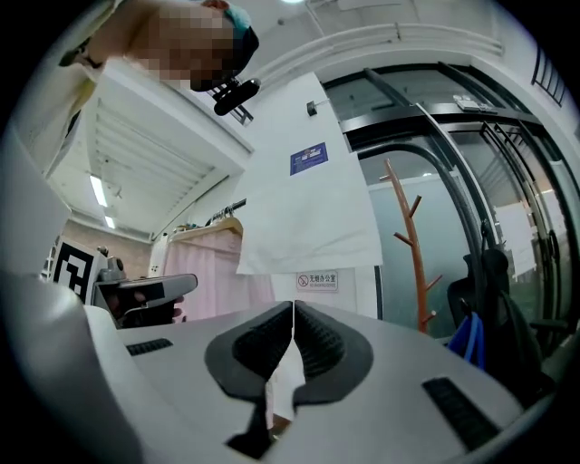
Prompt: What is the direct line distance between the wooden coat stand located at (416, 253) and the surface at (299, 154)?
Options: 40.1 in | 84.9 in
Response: 40.1 in

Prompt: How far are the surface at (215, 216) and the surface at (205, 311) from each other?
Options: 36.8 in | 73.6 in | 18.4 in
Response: 18.4 in

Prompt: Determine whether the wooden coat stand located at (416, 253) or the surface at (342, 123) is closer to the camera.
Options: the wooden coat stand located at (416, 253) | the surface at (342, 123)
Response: the wooden coat stand located at (416, 253)

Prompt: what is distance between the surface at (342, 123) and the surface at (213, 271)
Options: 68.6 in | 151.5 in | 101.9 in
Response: 68.6 in

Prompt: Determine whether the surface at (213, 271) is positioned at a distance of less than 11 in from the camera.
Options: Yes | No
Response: No

